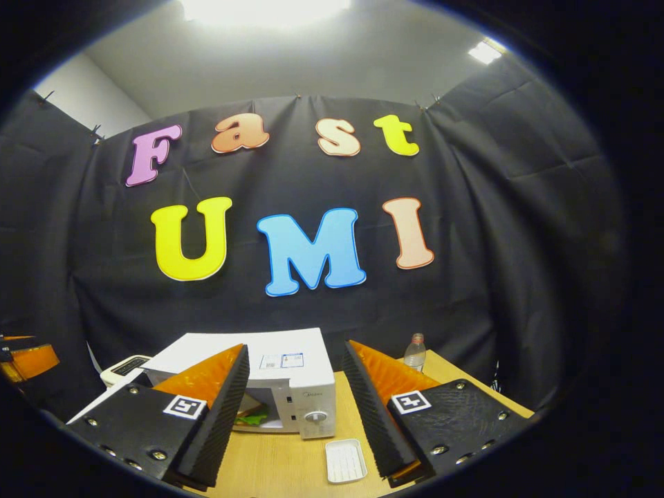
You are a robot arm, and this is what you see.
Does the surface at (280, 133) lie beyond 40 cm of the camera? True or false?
True
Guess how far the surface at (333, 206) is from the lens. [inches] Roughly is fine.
30 in
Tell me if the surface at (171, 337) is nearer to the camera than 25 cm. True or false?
False
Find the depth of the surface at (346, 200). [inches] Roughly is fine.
31 in
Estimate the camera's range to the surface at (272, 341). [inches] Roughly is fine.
20 in
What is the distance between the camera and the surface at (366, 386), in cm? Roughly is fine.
9 cm
